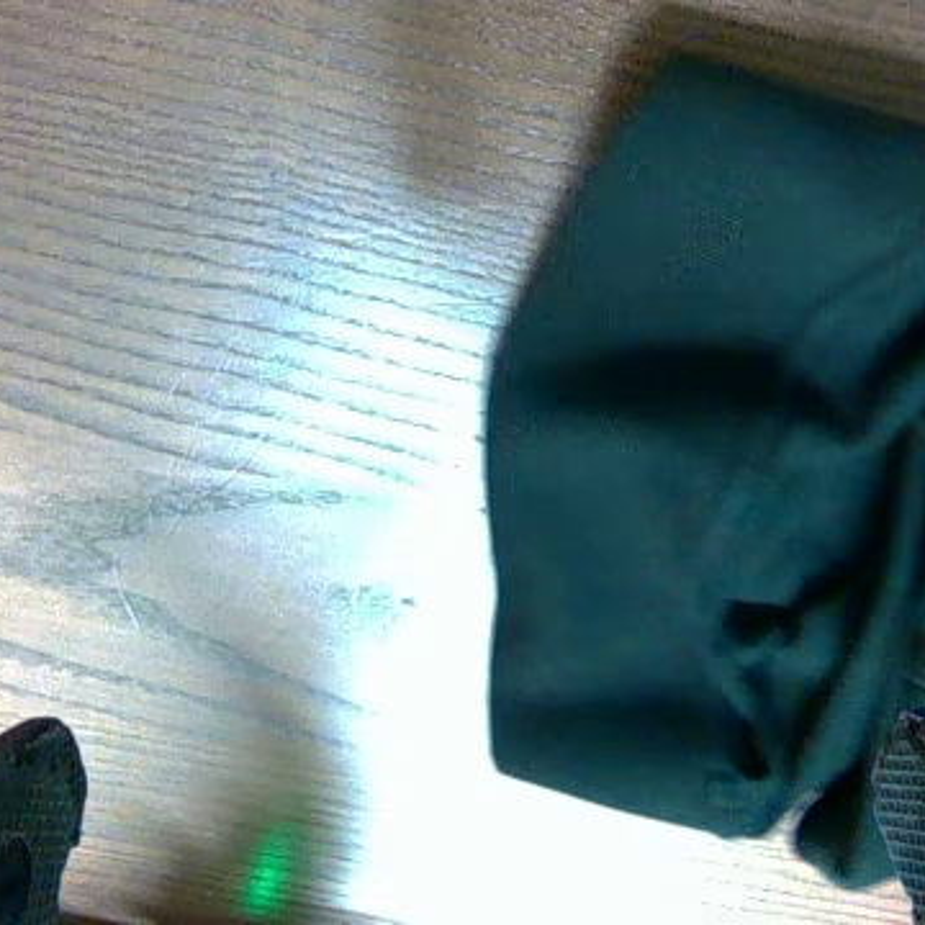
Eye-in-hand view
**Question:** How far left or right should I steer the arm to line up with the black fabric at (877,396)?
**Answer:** 93 millimeters right.

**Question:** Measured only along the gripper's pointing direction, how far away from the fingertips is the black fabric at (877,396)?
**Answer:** Roughly 110 millimeters.

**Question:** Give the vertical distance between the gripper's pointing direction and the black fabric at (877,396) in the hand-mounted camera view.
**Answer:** 1 millimeter up.

